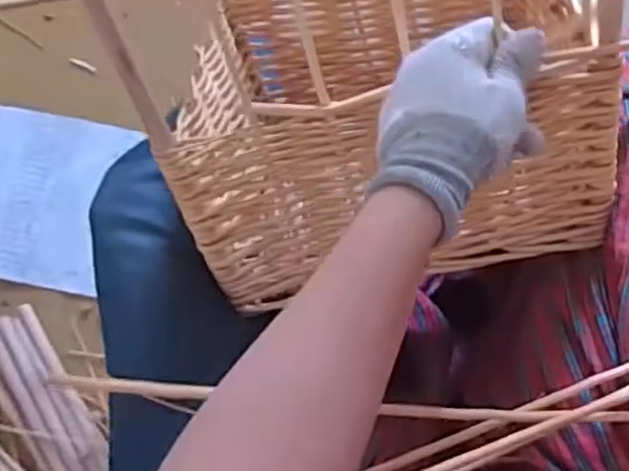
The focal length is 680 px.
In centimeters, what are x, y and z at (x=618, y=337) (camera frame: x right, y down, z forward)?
(21.6, 7.3, 45.6)

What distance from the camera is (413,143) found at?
36.5cm

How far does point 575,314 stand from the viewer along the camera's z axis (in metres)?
0.49

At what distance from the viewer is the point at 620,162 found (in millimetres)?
489

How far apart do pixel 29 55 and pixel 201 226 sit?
25.88 inches

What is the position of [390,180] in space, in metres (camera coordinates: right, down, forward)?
(0.042, -0.029, 0.359)

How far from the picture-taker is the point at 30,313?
0.94m

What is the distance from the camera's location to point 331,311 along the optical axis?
1.083ft

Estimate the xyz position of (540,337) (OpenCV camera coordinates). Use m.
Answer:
(0.183, 0.082, 0.528)

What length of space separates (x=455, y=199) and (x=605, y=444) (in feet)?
0.74

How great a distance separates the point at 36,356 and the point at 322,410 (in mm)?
689

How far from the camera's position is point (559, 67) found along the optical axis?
42.4 cm

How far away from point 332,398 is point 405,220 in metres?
0.09

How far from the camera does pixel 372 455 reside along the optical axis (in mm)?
513

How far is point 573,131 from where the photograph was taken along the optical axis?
457 millimetres

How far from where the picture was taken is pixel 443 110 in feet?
1.20

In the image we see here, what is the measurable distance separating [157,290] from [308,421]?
0.843 ft

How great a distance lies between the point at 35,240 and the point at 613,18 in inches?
31.00
